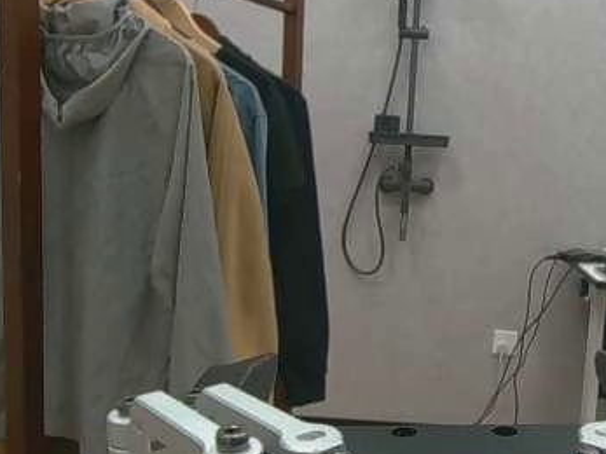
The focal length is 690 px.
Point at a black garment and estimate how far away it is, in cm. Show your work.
Pixel: (292, 194)
Endpoints: (259, 65), (323, 396)
Apparent size = sqrt((323 - 259)^2 + (396 - 65)^2) = 337 px
Actual size: about 63.9 cm
Depth = focal length * actual size / apparent size = 690 * 63.9 / 337 = 130.8 cm
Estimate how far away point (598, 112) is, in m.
2.416
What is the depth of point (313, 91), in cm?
241.8
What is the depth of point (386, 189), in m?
2.416
